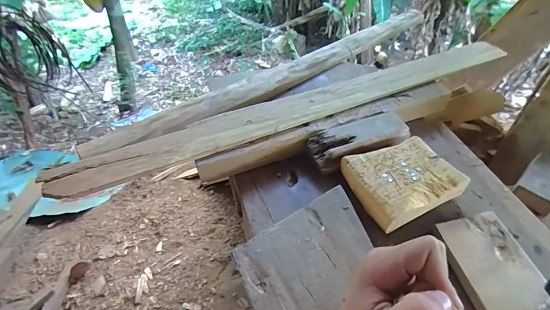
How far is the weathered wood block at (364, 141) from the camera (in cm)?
50.4
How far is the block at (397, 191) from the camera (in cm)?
44.7
